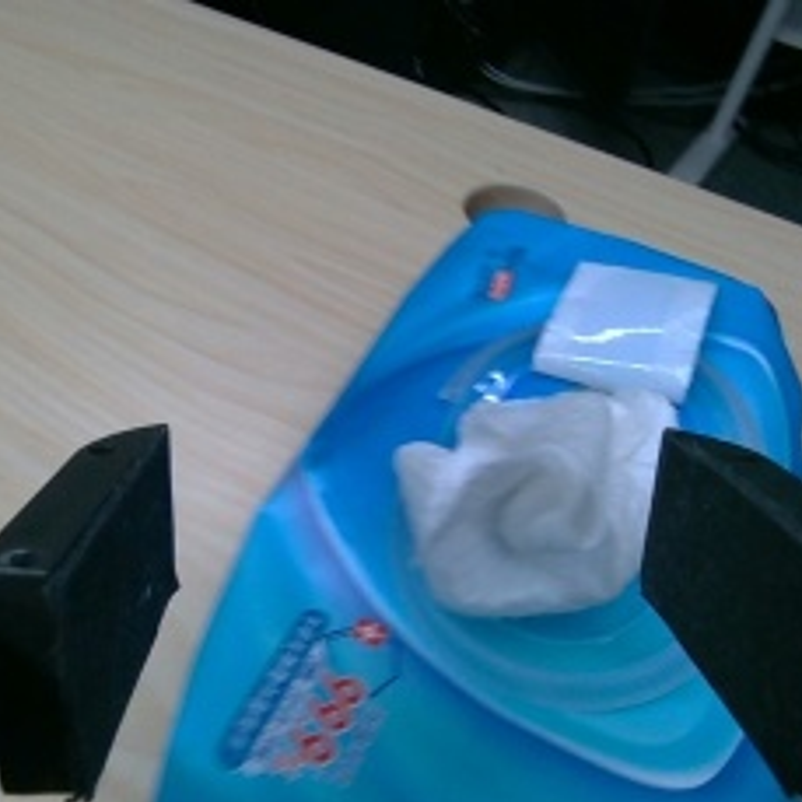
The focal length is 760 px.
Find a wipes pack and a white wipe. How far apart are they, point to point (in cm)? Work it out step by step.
Wipes pack: pixel (393, 716), depth ~ 14.9 cm
White wipe: pixel (523, 499), depth ~ 15.7 cm
Offset in the image plane ~ 5.0 cm
Depth offset = 15.7 - 14.9 = 0.8 cm
Total distance = sqrt(offset in the image plane**2 + depth offset**2) = sqrt(5.0**2 + 0.8**2) = 5.1 cm
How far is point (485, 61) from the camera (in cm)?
161.5
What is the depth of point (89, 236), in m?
0.33
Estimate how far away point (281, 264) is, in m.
0.33
